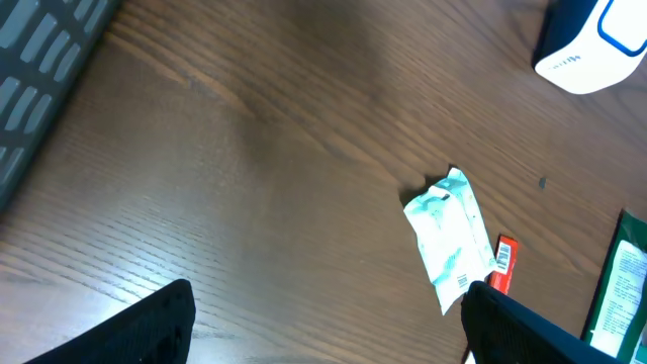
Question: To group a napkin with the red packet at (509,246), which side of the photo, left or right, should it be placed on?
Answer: right

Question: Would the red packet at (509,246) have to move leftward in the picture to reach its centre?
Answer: yes

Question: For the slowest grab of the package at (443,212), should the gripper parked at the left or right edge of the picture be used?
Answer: left

